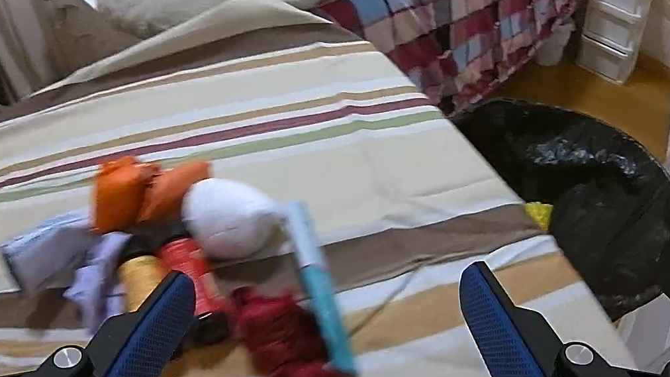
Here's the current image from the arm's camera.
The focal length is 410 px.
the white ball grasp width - 54 mm
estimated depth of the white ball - 197 mm
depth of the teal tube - 175 mm
